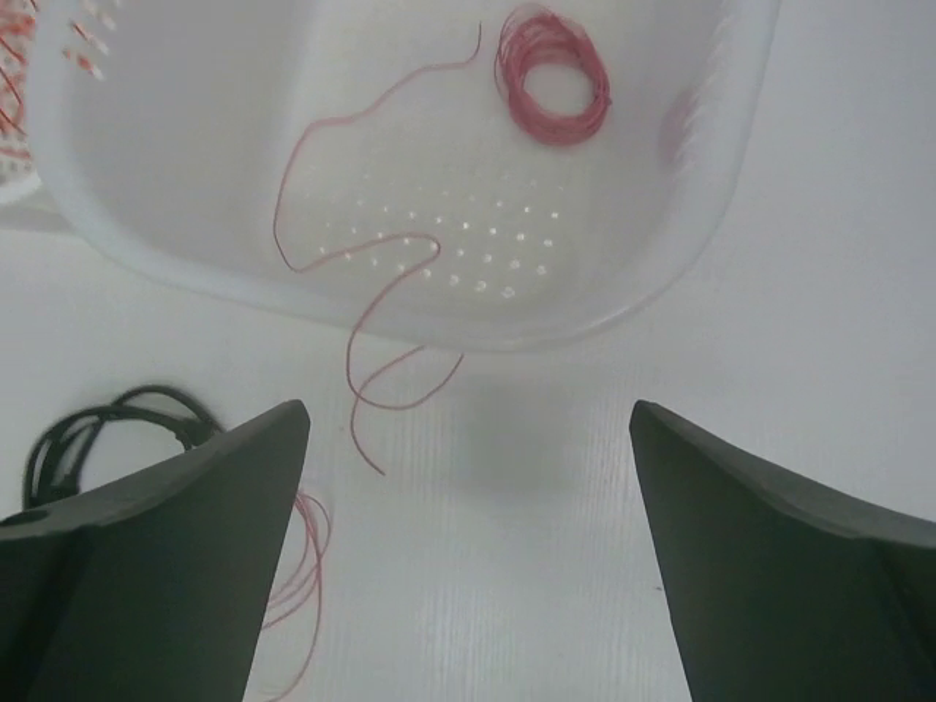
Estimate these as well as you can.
Q: Fingertips to the perforated basket near 164,145, what's the distance?
[1] 20.0 inches [2] 4.4 inches [3] 2.1 inches [4] 9.4 inches
A: 4
